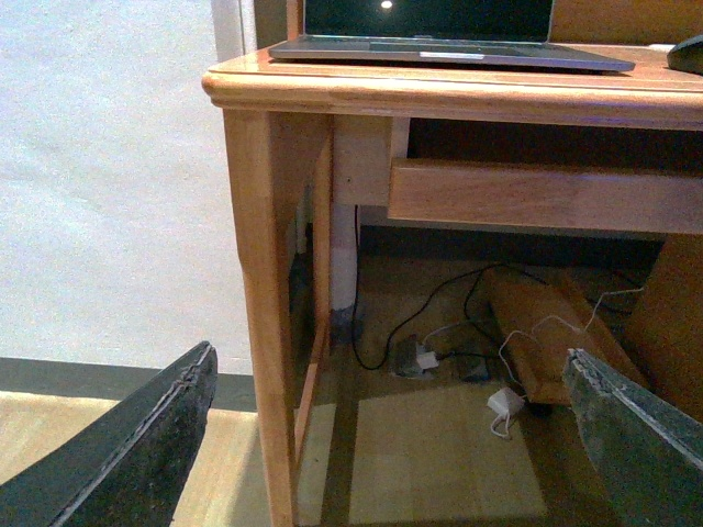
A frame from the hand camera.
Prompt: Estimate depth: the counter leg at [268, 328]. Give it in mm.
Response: 435 mm.

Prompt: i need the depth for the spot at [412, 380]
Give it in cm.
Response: 113.6 cm.

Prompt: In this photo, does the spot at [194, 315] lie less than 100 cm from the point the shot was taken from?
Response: Yes.

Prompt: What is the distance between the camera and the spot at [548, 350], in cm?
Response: 107.7 cm.

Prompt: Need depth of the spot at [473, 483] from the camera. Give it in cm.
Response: 88.8 cm.

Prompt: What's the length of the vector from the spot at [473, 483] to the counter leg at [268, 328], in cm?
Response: 67.7 cm.

